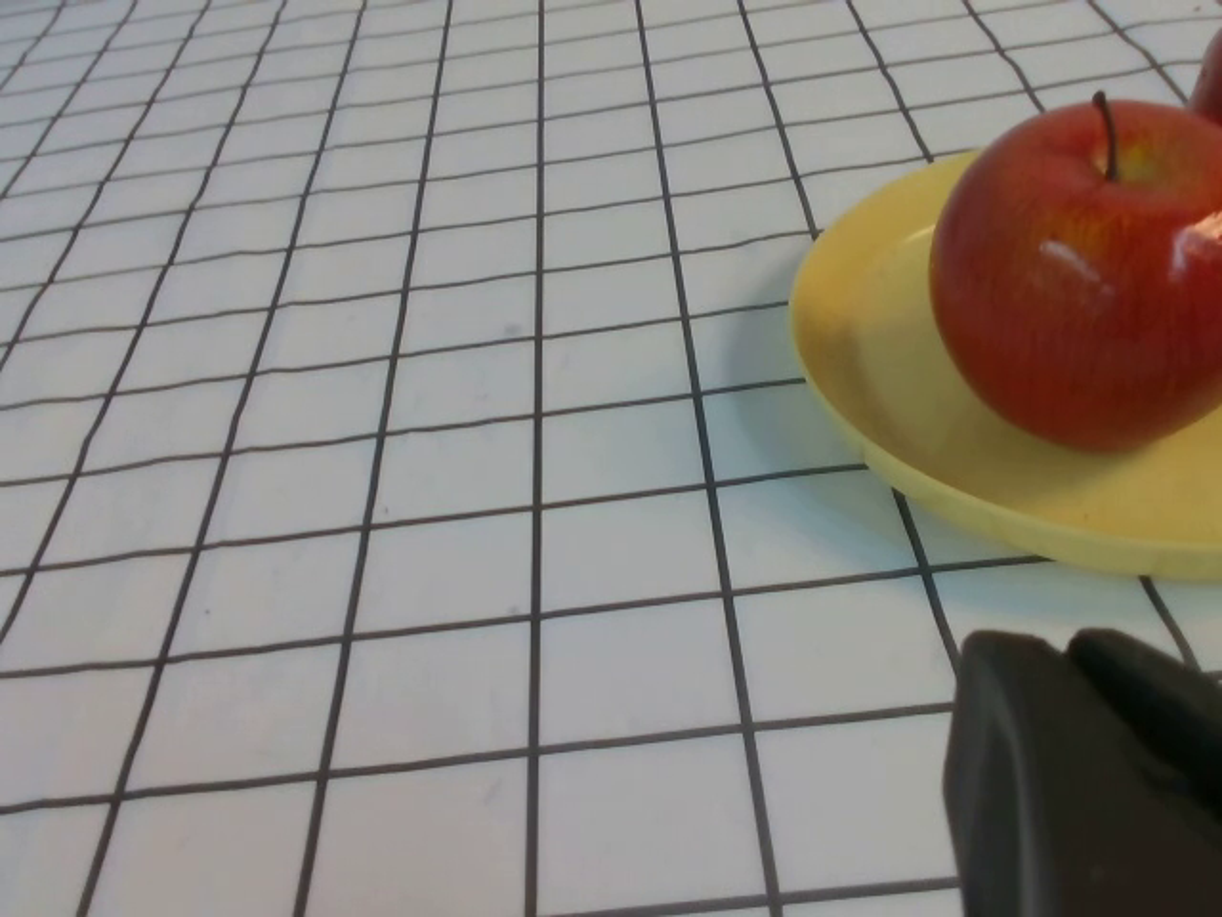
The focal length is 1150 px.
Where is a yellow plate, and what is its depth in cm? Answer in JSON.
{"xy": [900, 383], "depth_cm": 33.5}
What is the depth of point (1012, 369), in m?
0.275
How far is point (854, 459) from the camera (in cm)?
31.9
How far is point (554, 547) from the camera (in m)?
0.312
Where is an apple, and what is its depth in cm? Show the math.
Location: (1089, 270)
Endpoints: (1075, 106), (1075, 447)
Apparent size = 447 - 106 = 341 px
Physical size ≈ 8.1 cm
Depth = focal length · physical size / apparent size = 1150 · 8.1 / 341 = 27.3 cm
